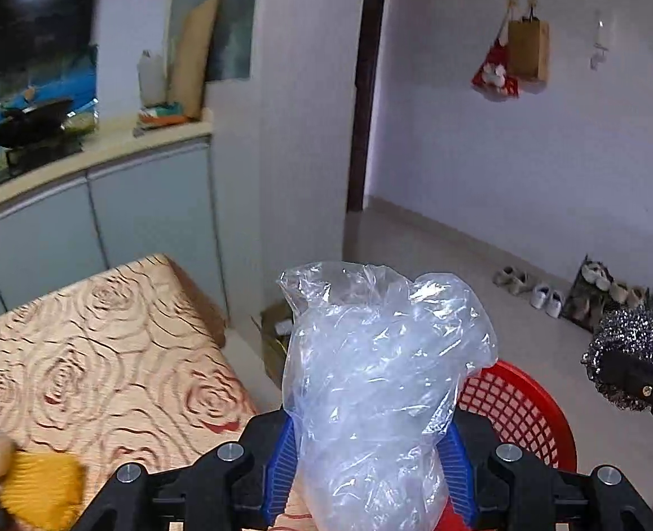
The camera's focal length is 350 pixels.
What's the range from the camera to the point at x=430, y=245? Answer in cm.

Around 201.9 cm.

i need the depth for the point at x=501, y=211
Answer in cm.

Around 176.8 cm.

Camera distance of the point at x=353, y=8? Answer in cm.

Around 76.1 cm.

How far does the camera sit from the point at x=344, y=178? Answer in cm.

Around 103.7 cm.

